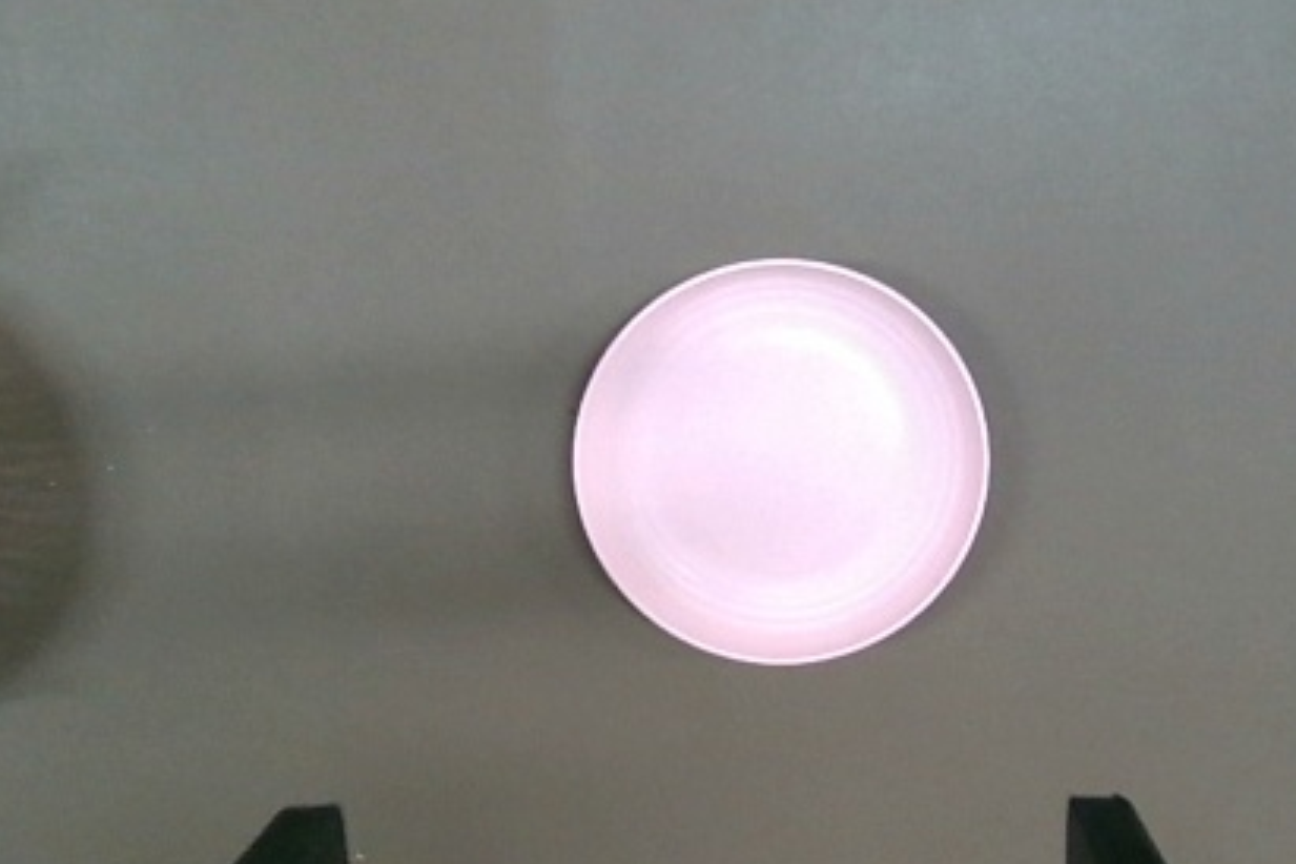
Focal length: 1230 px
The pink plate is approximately 20 cm in width.
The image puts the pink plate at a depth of 59 cm.
